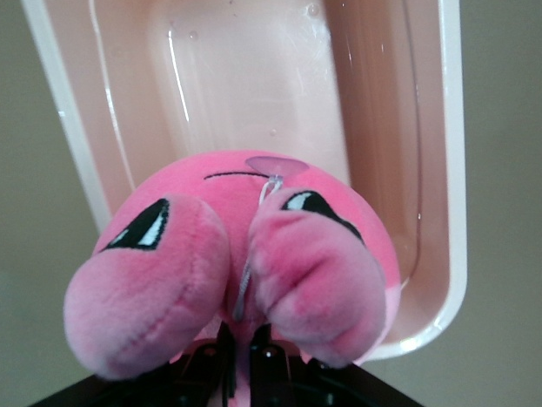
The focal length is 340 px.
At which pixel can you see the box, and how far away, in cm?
(254, 91), 33.0 cm

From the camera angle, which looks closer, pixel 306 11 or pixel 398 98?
pixel 398 98

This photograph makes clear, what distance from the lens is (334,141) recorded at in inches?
13.40

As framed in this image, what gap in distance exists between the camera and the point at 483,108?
34.4 centimetres

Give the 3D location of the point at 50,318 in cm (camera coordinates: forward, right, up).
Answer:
(40.1, -26.4, -13.8)

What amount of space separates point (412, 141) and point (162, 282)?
226 mm

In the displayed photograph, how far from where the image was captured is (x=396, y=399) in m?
0.093

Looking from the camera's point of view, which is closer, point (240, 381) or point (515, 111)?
point (240, 381)

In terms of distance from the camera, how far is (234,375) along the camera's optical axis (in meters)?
0.129

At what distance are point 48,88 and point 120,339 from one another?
13.42 inches

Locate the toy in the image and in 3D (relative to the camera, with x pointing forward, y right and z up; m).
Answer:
(237, 266), at (0.118, -0.012, -0.022)

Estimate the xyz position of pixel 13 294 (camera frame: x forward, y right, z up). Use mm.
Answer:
(391, -301, -106)

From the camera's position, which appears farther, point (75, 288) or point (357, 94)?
point (357, 94)

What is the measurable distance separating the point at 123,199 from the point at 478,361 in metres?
0.466

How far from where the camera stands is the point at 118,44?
0.905ft

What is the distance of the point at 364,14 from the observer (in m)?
0.292

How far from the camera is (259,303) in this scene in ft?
0.346

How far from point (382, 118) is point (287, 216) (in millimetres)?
229

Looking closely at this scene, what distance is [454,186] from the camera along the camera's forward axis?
222 mm
